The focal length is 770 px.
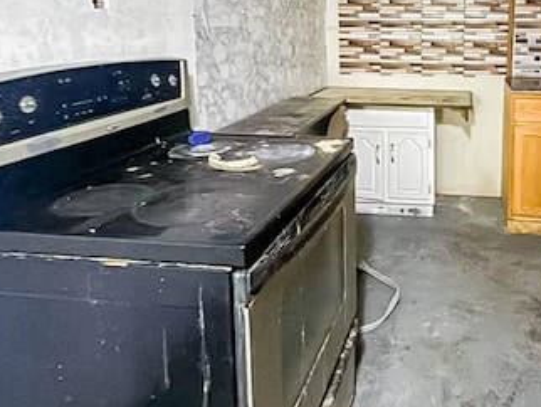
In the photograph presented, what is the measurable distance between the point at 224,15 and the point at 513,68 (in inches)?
105

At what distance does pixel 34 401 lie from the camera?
1519mm

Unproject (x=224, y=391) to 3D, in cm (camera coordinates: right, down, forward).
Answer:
(-8, 33, 140)

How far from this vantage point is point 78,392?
1483mm

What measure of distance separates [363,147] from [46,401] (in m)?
3.70

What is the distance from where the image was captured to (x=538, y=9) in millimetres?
5040

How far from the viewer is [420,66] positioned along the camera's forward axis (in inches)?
211

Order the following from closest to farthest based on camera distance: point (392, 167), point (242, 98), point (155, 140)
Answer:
point (155, 140) → point (242, 98) → point (392, 167)

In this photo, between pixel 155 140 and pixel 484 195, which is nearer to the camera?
pixel 155 140

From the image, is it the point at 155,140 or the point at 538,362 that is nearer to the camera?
the point at 155,140

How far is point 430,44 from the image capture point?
5299 millimetres

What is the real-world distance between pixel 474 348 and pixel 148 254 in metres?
2.00

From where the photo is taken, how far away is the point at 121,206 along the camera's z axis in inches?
65.7

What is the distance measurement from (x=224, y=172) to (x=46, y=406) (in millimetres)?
720

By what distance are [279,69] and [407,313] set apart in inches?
62.0

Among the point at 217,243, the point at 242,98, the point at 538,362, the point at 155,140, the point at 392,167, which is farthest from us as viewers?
the point at 392,167

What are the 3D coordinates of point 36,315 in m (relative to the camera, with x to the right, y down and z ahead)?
(-0.43, 0.20, 1.47)

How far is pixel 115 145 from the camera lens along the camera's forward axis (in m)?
2.07

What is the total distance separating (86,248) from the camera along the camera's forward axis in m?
1.42

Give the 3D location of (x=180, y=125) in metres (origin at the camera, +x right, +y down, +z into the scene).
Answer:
(-0.29, -0.25, 2.54)

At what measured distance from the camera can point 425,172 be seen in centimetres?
493

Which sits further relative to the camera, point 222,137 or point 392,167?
point 392,167

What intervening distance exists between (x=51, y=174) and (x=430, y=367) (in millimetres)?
1711
